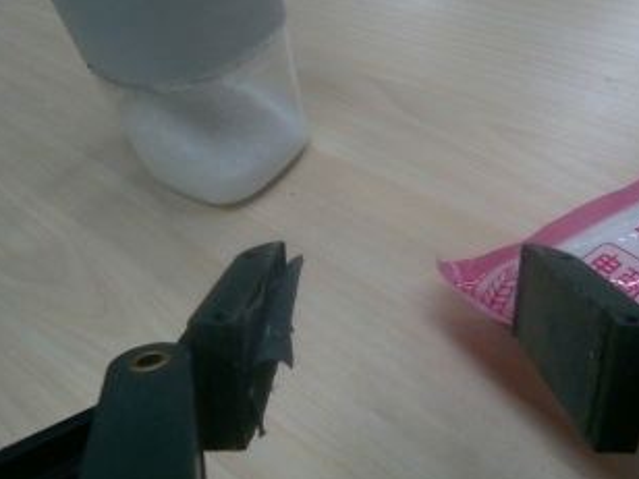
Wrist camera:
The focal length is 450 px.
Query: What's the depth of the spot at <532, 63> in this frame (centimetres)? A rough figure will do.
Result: About 27 cm
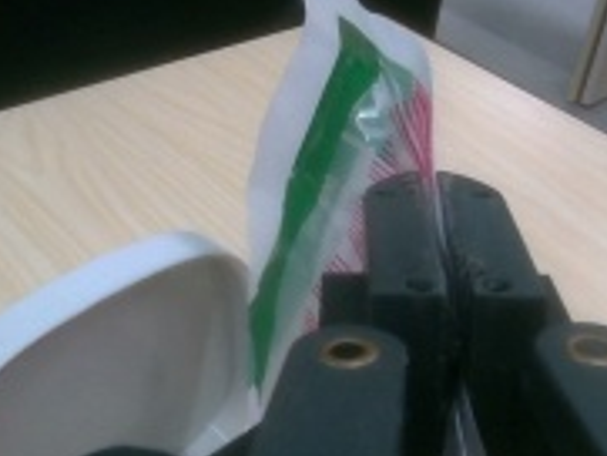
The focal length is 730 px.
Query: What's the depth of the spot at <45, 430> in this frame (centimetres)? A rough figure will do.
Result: About 16 cm
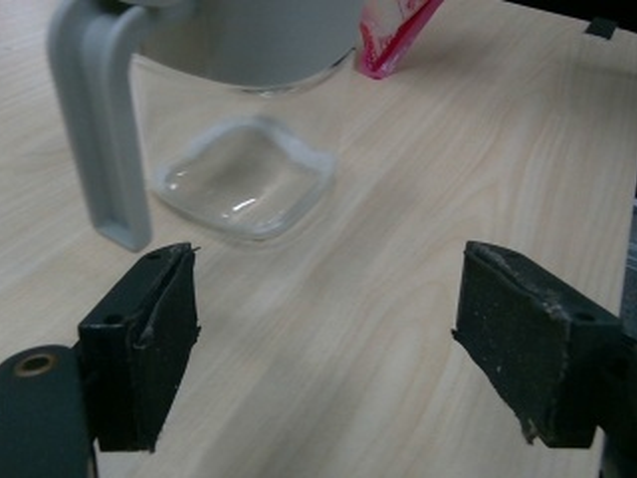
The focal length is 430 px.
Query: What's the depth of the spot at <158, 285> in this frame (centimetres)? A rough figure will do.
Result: About 8 cm
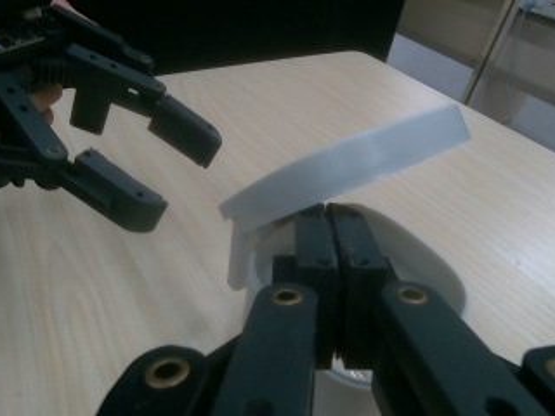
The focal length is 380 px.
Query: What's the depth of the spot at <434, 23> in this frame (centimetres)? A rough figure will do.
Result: About 173 cm
